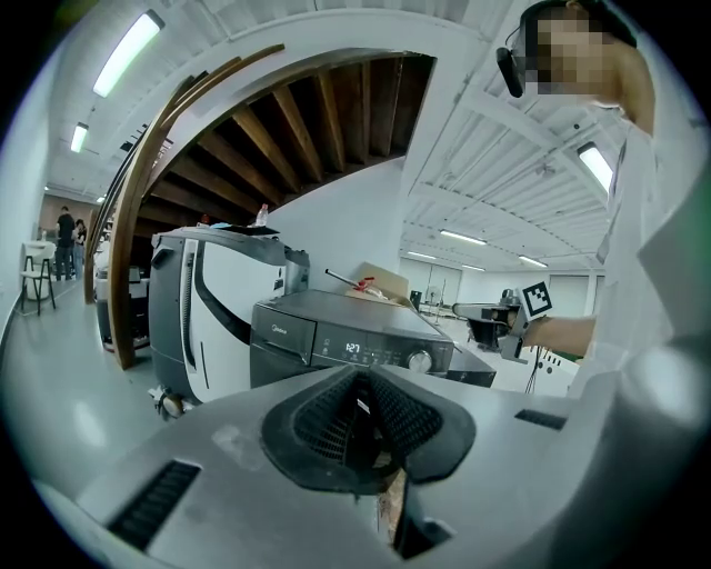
depth from camera for the spot at pixel <473, 298>

Roughly 4.99 metres

How big is the depth gap between the spot at pixel <477, 221> and the spot at pixel <292, 331>?

Roughly 2.43 metres

does the spot at pixel <423, 149> sit further than 0.7 metres away from the lens
Answer yes or no.

Yes

What is the distance between the camera and the spot at pixel <486, 232>?

Roughly 3.19 metres

